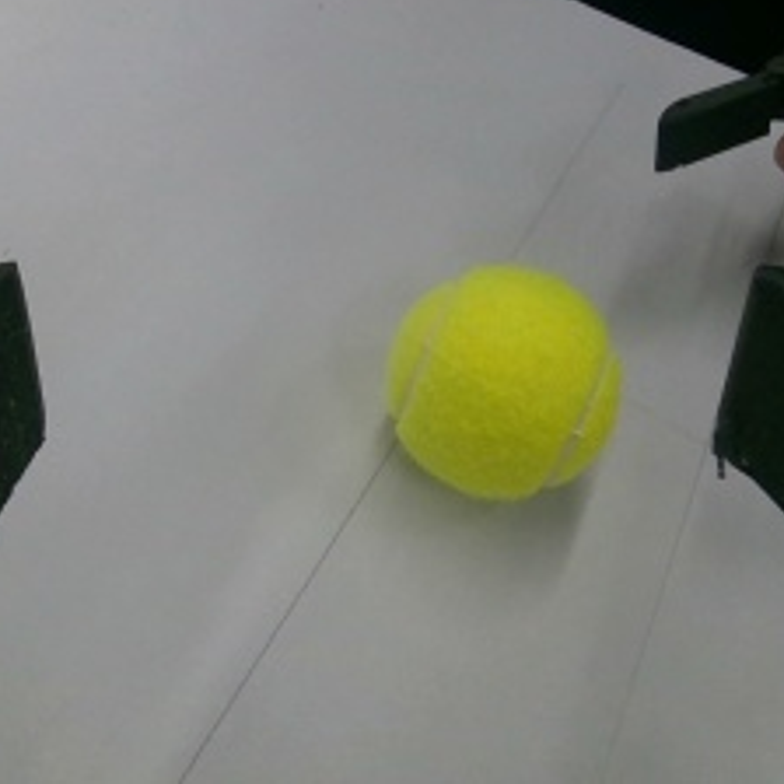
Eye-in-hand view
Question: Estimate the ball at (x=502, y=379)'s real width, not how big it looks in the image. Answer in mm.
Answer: 63

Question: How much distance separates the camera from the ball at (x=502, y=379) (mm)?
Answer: 193

